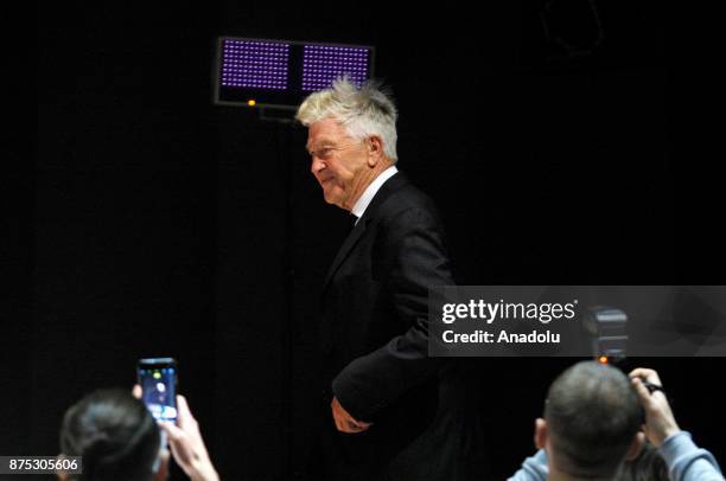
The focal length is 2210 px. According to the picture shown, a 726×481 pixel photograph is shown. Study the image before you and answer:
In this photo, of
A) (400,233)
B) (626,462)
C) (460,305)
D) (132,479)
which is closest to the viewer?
(132,479)

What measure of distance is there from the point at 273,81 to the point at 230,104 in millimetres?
185

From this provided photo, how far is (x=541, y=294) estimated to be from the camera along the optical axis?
29.3ft

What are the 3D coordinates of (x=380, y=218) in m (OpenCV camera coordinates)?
(0.05, -0.06, 6.30)

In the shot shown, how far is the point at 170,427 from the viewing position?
13.2 ft

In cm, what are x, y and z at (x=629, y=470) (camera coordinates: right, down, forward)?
(52, 45, 429)

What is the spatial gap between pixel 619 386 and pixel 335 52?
14.2 ft

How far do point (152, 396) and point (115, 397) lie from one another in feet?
3.36

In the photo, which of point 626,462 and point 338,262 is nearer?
point 626,462

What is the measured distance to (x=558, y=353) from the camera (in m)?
8.89

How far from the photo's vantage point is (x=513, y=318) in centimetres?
891

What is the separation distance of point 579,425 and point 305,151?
191 inches

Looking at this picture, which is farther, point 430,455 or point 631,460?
point 430,455

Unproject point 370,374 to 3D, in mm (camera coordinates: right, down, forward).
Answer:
(21, 365, 5992)

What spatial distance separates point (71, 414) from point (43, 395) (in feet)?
16.9

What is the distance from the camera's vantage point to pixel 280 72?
26.5 ft

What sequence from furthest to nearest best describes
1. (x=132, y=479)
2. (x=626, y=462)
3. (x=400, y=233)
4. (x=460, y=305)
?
(x=460, y=305)
(x=400, y=233)
(x=626, y=462)
(x=132, y=479)

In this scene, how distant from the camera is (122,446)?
3.50m

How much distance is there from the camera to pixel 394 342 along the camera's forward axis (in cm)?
603

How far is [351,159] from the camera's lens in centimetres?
660

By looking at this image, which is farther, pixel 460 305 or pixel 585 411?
pixel 460 305

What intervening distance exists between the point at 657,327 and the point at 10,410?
2575 mm

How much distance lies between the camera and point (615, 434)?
382 cm
